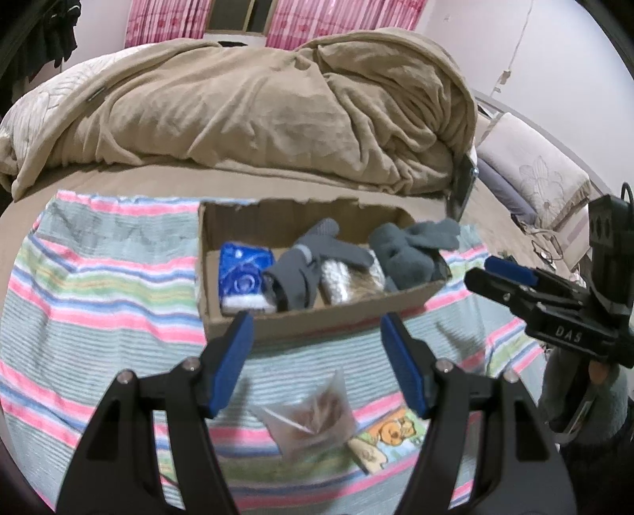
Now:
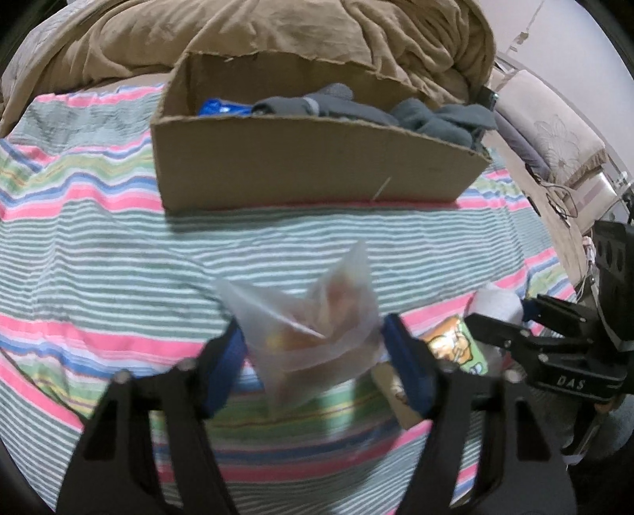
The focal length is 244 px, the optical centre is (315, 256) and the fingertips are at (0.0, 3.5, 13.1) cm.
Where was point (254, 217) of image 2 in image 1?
[270, 348]
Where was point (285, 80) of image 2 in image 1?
[283, 220]
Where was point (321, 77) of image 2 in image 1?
[313, 216]
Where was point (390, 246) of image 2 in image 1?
[363, 360]
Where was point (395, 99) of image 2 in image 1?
[374, 222]
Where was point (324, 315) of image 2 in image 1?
[315, 418]
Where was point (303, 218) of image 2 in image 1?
[303, 347]
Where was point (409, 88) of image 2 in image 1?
[387, 209]
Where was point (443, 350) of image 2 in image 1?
[394, 428]
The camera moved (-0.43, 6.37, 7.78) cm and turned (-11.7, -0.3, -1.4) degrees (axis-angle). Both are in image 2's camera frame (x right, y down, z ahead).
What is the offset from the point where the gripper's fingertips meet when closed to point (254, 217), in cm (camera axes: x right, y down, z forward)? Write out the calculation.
In image 1: (270, 348)
Lens distortion: too large to triangulate
Depth by eye ≈ 14.3 cm
Right of the camera = (x − centre x) × depth ÷ focal length = (254 − 315) × 14.3 ÷ 244 = -3.6 cm
Down from the camera = (y − centre y) × depth ÷ focal length = (217 − 256) × 14.3 ÷ 244 = -2.3 cm
Offset = (right, down, depth) − fingertips = (-3.6, -2.3, 14.3) − (0.0, 3.5, 13.1) = (-3.6, -5.8, 1.2) cm
Between the fingers? no
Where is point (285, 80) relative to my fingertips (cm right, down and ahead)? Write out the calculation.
In image 1: (283, 220)
Lens distortion: too large to triangulate
Depth by eye ≈ 17.2 cm
Right of the camera ≈ -2.6 cm
Down from the camera ≈ -15.4 cm
Offset = (right, down, depth) − fingertips = (-2.6, -15.4, 17.2) − (0.0, 3.5, 13.1) = (-2.6, -18.9, 4.1) cm
Between the fingers? no
